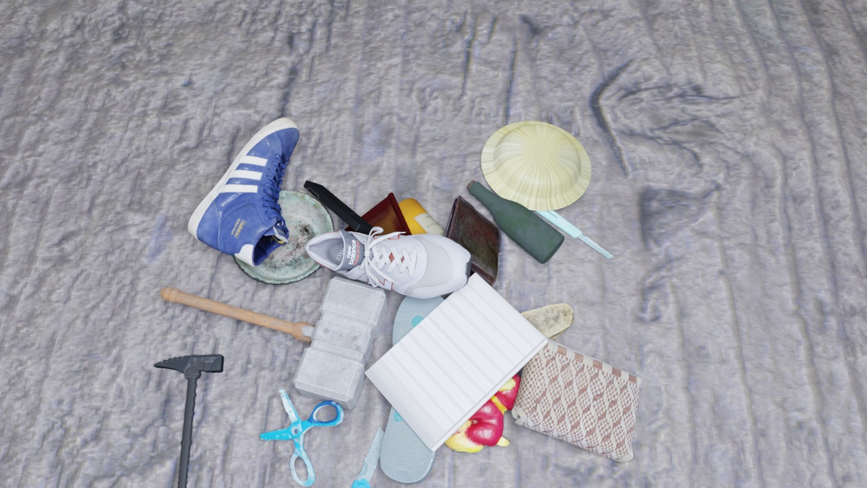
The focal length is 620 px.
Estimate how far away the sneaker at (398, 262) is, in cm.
84.3
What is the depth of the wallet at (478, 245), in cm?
93.4
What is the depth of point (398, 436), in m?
0.837
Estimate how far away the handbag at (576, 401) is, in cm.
85.7
